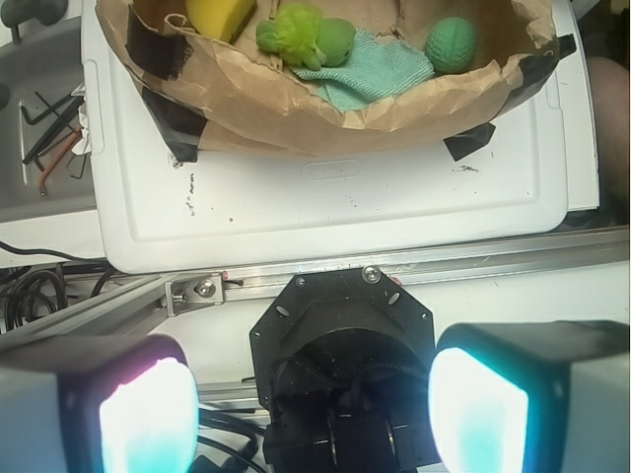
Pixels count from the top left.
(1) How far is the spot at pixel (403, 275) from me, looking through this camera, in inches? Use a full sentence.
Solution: The range from the camera to the spot at pixel (403, 275) is 10.8 in.
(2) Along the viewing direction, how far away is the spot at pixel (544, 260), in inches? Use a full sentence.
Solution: Looking through the camera, the spot at pixel (544, 260) is about 10.6 in away.
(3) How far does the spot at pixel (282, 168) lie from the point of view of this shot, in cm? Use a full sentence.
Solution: The distance from the camera to the spot at pixel (282, 168) is 27.4 cm.
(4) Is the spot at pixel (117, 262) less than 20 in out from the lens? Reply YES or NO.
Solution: YES
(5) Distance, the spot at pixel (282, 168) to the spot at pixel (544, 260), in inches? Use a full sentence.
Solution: The vector from the spot at pixel (282, 168) to the spot at pixel (544, 260) has a length of 9.4 in.
